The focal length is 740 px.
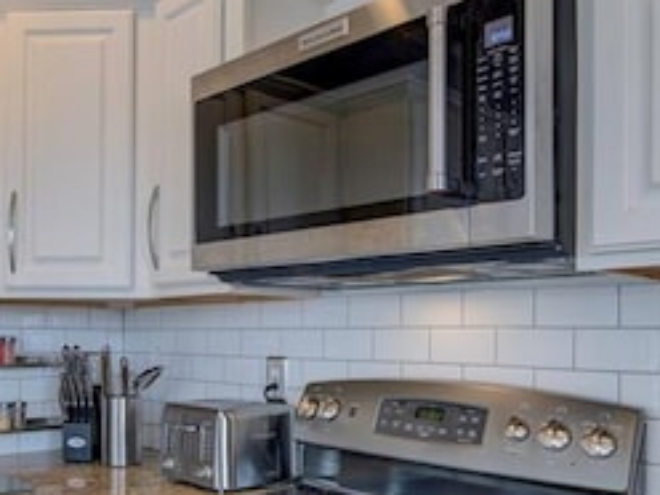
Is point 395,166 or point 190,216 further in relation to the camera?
point 190,216

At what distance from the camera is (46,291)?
1.99m

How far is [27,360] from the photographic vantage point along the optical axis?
2278 millimetres

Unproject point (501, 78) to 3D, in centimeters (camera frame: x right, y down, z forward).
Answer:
(24, -24, 116)

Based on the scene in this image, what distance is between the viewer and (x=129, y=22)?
205cm

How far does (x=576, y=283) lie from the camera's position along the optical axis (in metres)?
1.45

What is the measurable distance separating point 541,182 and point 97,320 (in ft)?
5.89

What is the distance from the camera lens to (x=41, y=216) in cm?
201

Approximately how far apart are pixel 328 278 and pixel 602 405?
59 centimetres

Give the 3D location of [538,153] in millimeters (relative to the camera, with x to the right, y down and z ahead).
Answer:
(289, -127, 1115)

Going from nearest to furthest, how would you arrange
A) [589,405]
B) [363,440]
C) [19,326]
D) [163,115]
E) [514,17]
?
[514,17] → [589,405] → [363,440] → [163,115] → [19,326]

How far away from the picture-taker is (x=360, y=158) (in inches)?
52.9

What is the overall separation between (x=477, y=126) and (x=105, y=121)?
1.21 m

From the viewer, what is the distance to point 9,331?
226 cm

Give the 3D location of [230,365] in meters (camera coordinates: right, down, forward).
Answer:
(-0.30, 0.36, 2.16)

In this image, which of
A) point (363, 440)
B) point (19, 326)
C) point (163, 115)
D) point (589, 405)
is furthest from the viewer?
point (19, 326)

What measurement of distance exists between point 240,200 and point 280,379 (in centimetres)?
62

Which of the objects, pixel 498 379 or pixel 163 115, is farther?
pixel 163 115

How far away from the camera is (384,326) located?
5.76ft

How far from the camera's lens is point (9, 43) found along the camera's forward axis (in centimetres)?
203

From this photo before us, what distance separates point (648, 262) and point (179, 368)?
1597mm

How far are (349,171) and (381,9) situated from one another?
0.27 m

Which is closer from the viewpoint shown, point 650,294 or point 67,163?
point 650,294
